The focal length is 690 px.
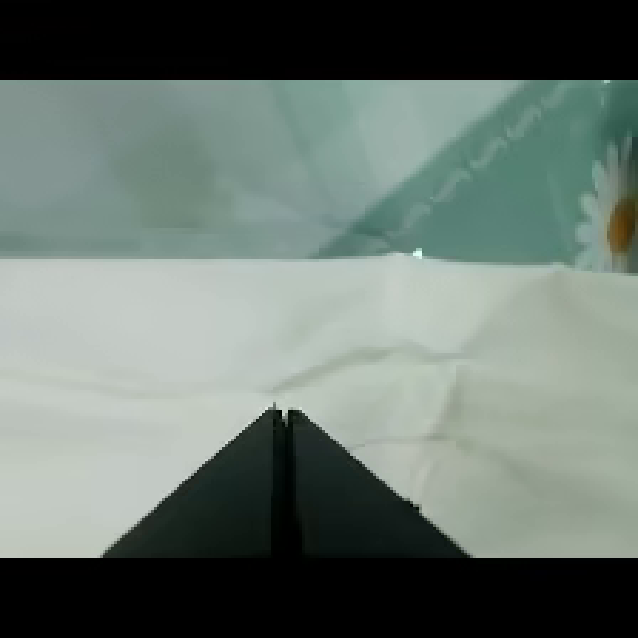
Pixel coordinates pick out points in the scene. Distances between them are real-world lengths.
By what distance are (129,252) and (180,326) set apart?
0.039 metres

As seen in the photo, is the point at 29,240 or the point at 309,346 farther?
the point at 309,346

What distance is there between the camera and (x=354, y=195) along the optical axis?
31.0cm

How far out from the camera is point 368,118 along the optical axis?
0.986 feet

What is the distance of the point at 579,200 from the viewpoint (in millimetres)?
424

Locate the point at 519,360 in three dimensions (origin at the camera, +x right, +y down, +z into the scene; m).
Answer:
(0.136, 0.019, 0.419)

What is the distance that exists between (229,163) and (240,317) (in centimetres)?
6.5

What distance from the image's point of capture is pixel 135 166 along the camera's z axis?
0.794 feet

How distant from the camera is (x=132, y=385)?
27.0cm

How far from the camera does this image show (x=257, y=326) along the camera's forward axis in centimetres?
30.0

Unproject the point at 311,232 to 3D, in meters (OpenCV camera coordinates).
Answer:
(0.006, -0.043, 0.301)

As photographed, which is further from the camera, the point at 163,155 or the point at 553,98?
the point at 553,98

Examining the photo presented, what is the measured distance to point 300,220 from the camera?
11.62 inches

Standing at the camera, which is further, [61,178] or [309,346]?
[309,346]

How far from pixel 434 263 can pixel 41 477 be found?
217 millimetres

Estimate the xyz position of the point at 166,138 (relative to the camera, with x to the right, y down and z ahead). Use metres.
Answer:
(-0.047, -0.069, 0.246)

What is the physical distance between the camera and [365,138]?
11.95 inches

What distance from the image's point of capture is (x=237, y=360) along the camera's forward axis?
0.298 m

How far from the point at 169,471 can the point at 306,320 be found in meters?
0.091

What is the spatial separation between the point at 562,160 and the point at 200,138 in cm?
24.4

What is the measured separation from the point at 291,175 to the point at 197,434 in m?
0.118
